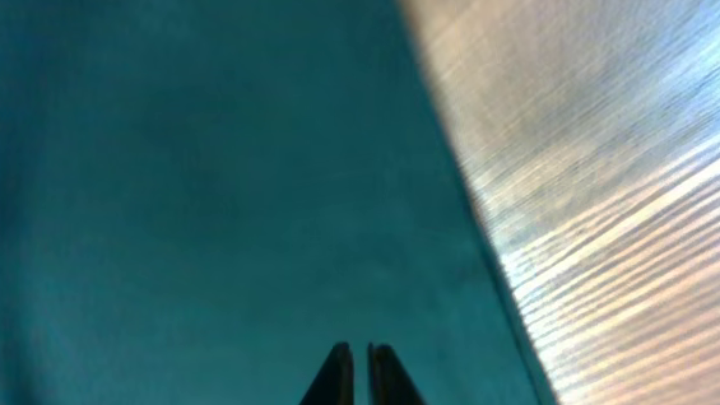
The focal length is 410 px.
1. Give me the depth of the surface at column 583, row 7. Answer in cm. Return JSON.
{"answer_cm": 10.5}
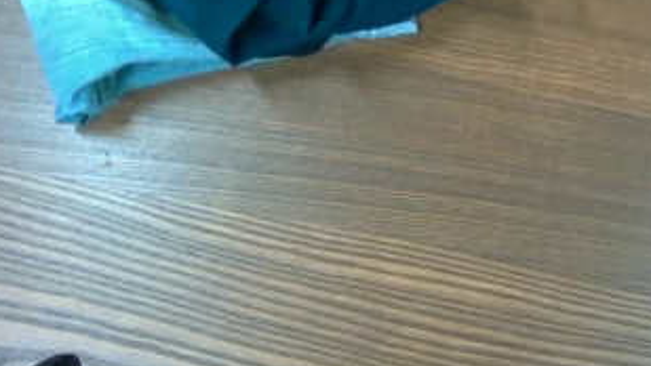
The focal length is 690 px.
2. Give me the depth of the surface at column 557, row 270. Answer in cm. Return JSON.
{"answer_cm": 45.2}
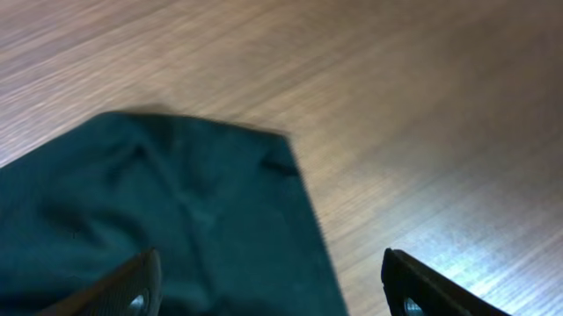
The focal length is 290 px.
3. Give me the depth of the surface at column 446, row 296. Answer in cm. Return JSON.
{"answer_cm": 6.3}
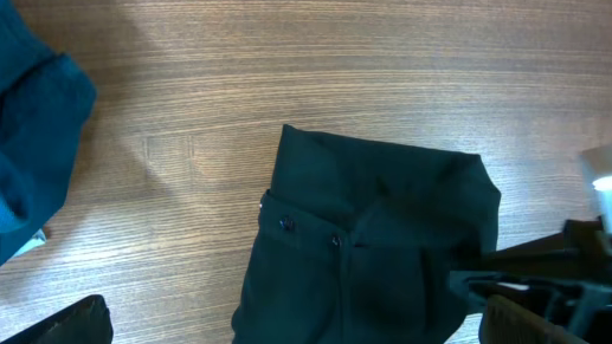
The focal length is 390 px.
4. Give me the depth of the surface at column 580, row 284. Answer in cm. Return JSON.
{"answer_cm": 21.2}
